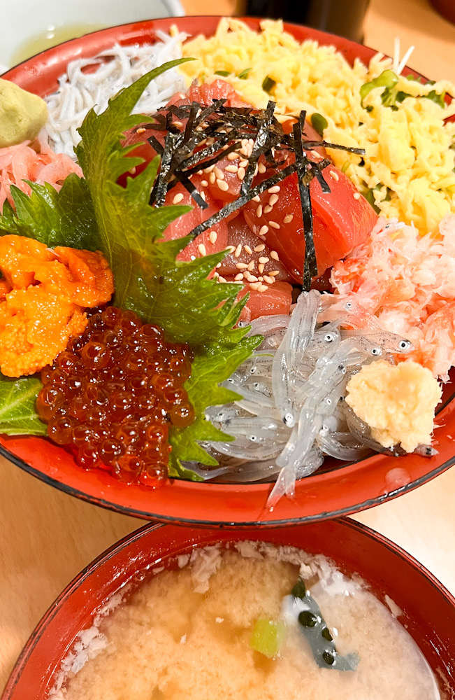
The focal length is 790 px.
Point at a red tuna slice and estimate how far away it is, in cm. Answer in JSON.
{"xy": [328, 220], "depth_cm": 24.3}
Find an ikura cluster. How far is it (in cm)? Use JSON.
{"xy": [117, 396], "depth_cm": 21.2}
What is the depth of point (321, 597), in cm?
24.1
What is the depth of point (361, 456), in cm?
22.3
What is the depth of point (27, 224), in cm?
23.4
